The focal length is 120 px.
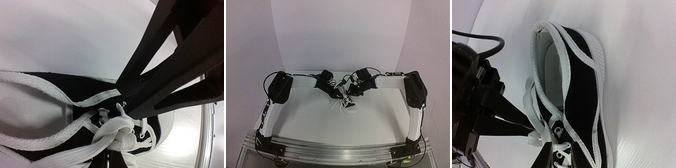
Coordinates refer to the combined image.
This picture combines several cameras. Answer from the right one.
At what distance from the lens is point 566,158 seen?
0.398 ft

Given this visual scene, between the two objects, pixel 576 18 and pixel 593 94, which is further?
pixel 576 18

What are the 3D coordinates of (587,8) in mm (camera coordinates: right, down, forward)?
(38, -118, 169)

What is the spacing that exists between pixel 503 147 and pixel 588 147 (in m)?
0.26

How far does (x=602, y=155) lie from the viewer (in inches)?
4.16

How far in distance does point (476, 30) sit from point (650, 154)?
2.108 ft

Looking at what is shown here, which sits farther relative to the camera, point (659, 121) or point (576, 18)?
point (576, 18)

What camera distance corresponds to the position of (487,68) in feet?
0.40

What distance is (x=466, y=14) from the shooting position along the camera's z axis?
39.7 centimetres

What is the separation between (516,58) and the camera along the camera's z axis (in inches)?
9.42

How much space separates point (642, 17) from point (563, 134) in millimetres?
175

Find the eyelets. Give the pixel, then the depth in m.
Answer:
(558,131), 0.117 m

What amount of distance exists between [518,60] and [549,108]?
0.522 ft

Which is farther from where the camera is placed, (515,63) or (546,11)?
(515,63)

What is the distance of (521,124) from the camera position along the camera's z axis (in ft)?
0.37

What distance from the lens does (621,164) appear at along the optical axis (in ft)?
0.43

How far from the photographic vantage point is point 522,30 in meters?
0.24

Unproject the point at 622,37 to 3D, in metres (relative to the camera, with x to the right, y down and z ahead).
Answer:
(0.077, -0.062, 0.144)
